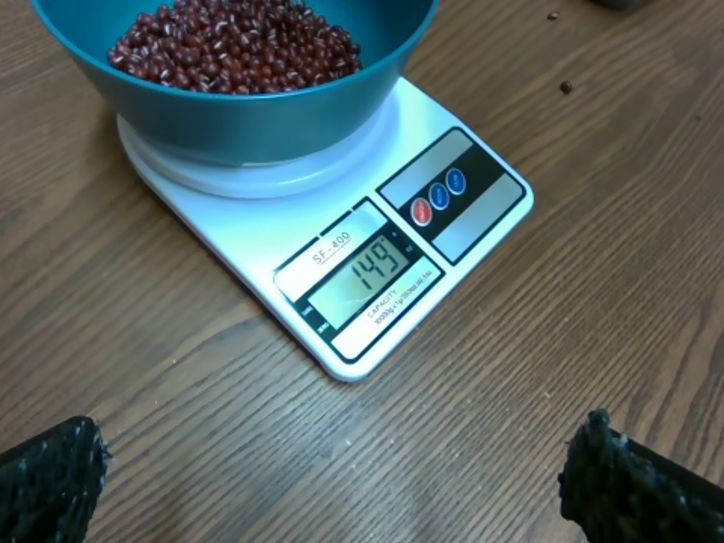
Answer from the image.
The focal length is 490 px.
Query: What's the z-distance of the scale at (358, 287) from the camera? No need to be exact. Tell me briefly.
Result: Its depth is about 230 mm.
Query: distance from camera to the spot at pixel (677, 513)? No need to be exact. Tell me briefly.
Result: The depth is 69 mm.
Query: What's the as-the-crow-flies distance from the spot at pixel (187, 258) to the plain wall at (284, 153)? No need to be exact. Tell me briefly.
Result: I can't see the plain wall here.
